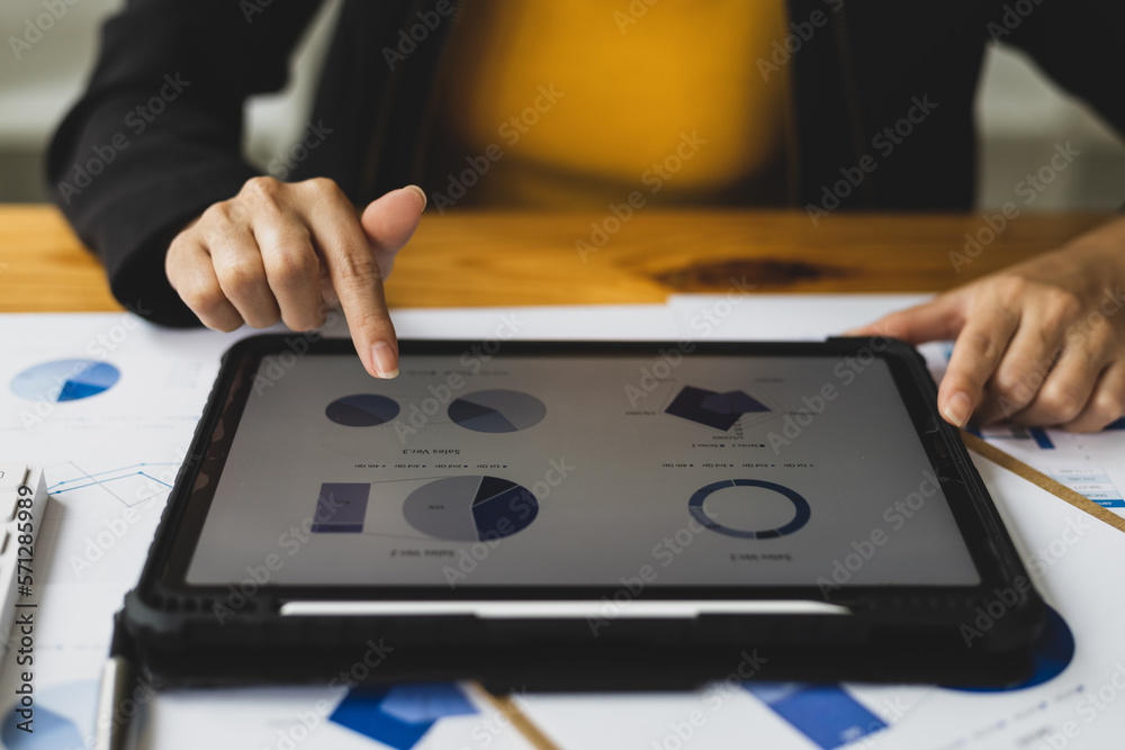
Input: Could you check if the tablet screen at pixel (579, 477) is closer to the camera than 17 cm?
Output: No.
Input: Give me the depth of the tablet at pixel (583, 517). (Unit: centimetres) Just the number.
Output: 40.2
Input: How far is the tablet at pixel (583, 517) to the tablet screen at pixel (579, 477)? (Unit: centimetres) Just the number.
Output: 2.3
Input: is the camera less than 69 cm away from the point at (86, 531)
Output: Yes.
